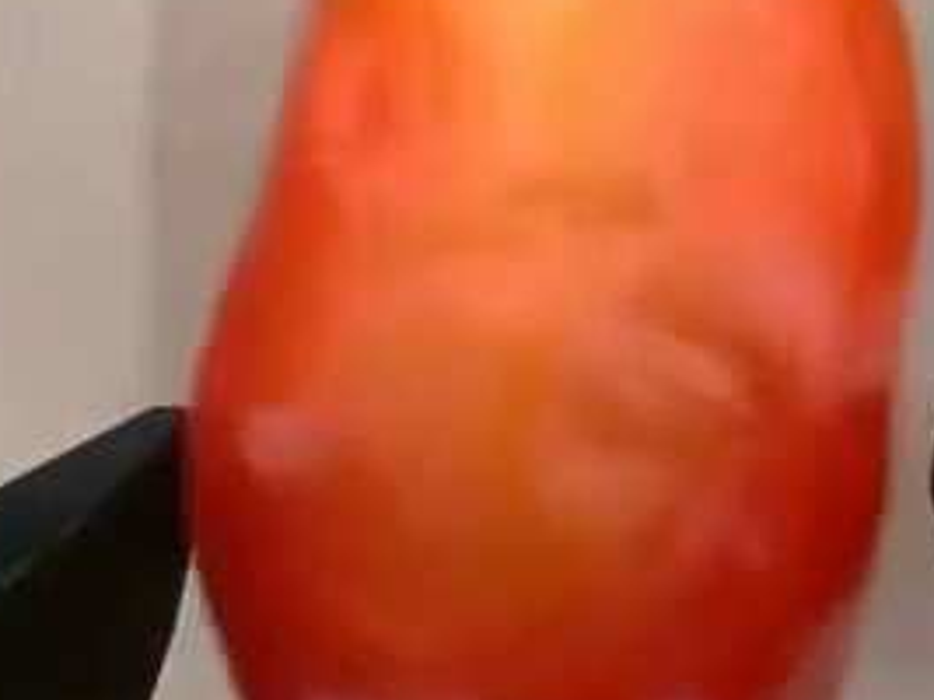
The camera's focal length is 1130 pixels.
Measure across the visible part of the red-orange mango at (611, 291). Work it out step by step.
Actual span ≈ 5.7 cm
Edges: (238, 247), (899, 325)
Span in the image = √((899 - 238)² + (325 - 247)²) = 666 px
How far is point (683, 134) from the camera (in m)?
0.088
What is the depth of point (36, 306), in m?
0.160
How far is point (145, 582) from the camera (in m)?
0.091
